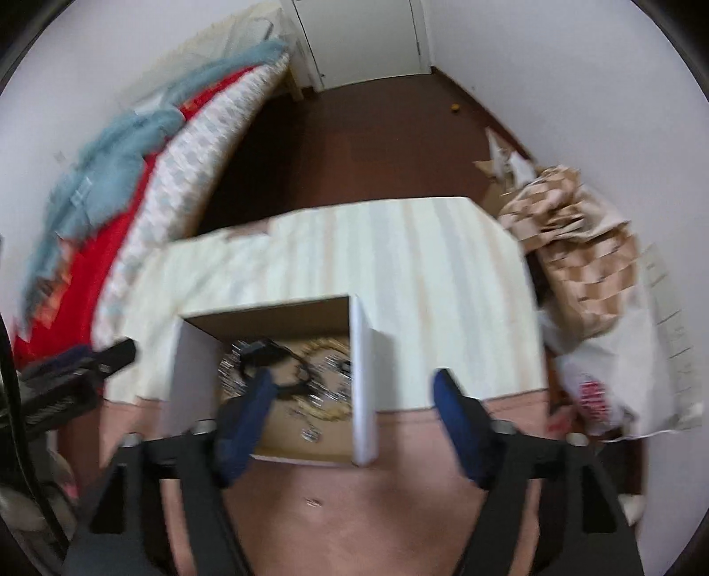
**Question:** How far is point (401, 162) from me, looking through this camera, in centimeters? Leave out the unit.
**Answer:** 104.2

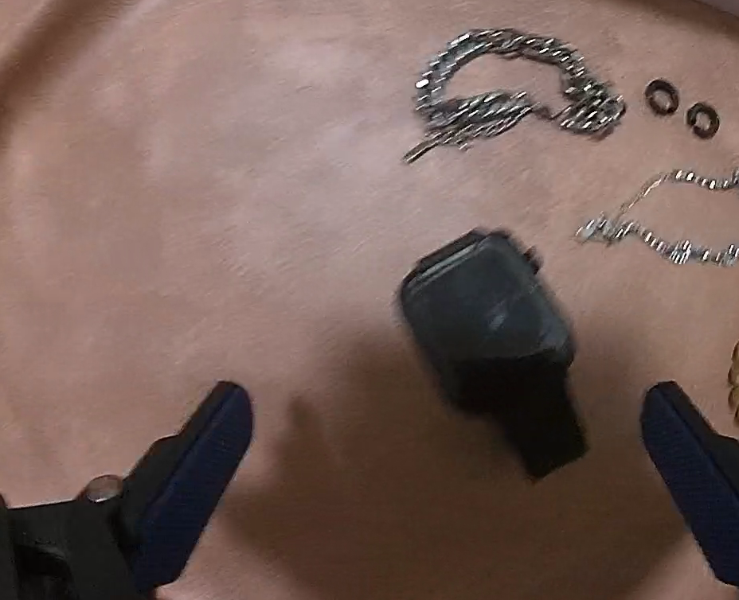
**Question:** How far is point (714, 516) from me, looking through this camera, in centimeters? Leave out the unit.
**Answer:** 6.9

